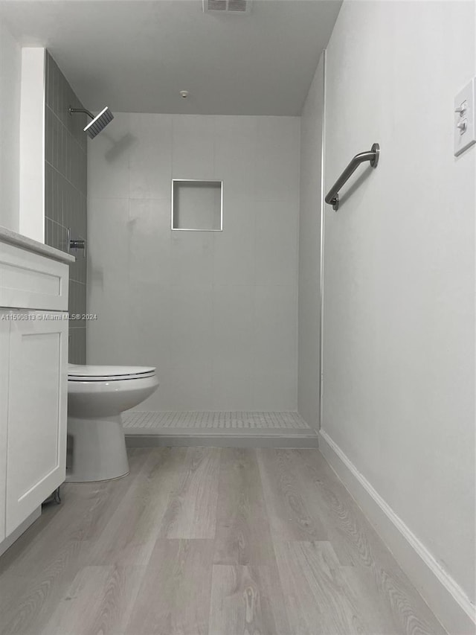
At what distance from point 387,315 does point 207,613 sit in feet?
3.06

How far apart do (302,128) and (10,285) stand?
2.66 metres

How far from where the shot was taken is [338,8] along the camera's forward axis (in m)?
2.29

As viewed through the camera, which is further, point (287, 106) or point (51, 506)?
point (287, 106)

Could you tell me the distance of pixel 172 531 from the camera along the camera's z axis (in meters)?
1.57

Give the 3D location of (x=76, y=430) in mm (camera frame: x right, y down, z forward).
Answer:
(-667, 468, 2141)

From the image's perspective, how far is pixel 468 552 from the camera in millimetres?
994

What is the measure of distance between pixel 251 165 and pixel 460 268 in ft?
8.87

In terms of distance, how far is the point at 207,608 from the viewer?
3.73 ft

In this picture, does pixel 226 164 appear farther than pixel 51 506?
Yes

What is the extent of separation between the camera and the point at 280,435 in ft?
8.98

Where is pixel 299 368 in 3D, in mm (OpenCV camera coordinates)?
(413, 345, 3480)

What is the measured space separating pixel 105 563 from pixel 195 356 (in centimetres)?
221

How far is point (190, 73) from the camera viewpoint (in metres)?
2.93

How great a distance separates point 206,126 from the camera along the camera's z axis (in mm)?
3541

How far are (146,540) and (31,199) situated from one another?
1.88 m

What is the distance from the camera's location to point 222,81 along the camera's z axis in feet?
9.92

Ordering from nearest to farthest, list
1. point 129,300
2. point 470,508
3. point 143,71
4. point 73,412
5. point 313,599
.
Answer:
1. point 470,508
2. point 313,599
3. point 73,412
4. point 143,71
5. point 129,300

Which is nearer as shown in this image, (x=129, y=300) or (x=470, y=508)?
(x=470, y=508)

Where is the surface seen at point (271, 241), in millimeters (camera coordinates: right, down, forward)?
(232, -521, 3553)

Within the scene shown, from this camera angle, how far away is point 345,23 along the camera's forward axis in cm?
220

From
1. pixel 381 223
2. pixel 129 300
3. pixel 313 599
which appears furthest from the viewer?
pixel 129 300

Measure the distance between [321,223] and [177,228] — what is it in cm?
120
